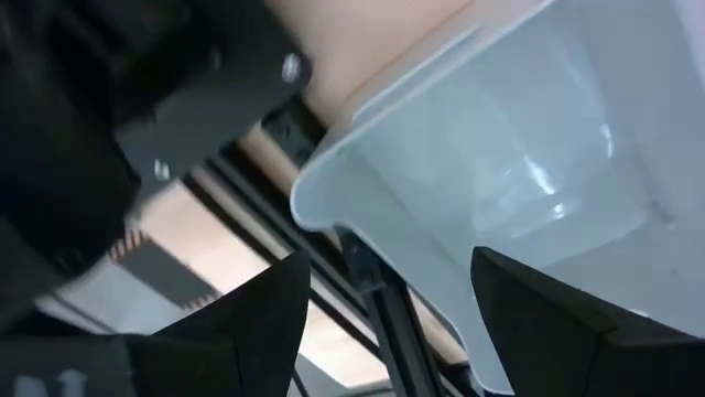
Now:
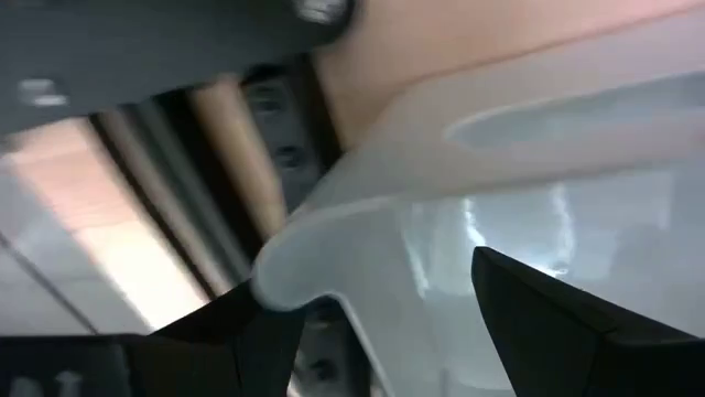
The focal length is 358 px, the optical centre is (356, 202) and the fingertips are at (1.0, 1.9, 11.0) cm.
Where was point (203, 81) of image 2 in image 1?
[240, 130]
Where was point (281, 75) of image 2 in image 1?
[283, 112]
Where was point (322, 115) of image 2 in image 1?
[315, 126]
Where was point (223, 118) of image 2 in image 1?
[263, 151]
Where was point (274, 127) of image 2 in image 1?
[290, 143]
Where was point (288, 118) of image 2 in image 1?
[295, 135]
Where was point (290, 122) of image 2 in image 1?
[297, 138]
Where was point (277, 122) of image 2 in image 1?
[290, 140]
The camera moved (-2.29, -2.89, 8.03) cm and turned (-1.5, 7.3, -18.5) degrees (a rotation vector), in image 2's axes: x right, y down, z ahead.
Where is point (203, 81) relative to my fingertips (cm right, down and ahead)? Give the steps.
In image 1: (240, 130)
Lens distortion: small, but there's too little parallax to triangulate reliably
Depth by eye ≈ 12.5 cm
Right of the camera = (x - centre x) · depth / focal length = (203 - 356) · 12.5 / 358 = -5.3 cm
Down from the camera = (y - centre y) · depth / focal length = (81 - 202) · 12.5 / 358 = -4.2 cm
Offset = (right, down, depth) - fingertips = (-5.3, -4.2, 12.5) - (1.0, 1.9, 11.0) = (-6.3, -6.1, 1.5) cm
Between the fingers? no
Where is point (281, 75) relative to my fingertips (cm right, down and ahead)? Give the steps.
In image 1: (283, 112)
Lens distortion: small, but there's too little parallax to triangulate reliably
Depth by eye ≈ 11.5 cm
Right of the camera = (x - centre x) · depth / focal length = (281 - 356) · 11.5 / 358 = -2.4 cm
Down from the camera = (y - centre y) · depth / focal length = (75 - 202) · 11.5 / 358 = -4.1 cm
Offset = (right, down, depth) - fingertips = (-2.4, -4.1, 11.5) - (1.0, 1.9, 11.0) = (-3.4, -6.0, 0.5) cm
Between the fingers? no
